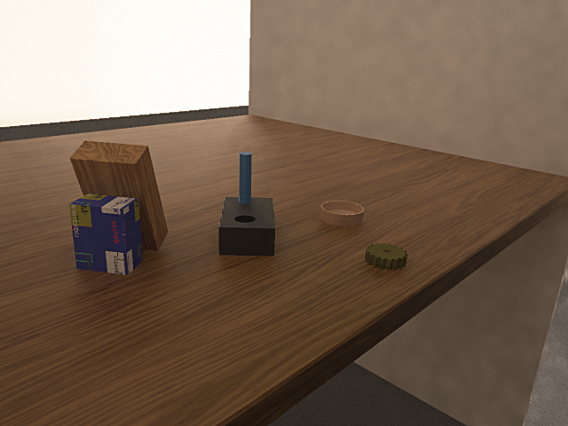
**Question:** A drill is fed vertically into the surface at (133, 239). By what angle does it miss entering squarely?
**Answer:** Approx. 90°

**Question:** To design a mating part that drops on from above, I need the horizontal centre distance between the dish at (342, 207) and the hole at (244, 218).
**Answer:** Approx. 6in

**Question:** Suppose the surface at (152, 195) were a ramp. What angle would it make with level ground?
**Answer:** Approx. 90°

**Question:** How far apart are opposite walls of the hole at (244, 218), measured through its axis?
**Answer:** Approx. 1in

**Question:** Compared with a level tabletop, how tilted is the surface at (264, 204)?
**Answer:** Approx. 0°

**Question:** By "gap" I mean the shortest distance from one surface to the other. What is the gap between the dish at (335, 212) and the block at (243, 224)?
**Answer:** Approx. 3in

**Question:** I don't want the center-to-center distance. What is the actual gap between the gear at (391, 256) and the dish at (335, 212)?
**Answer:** Approx. 3in

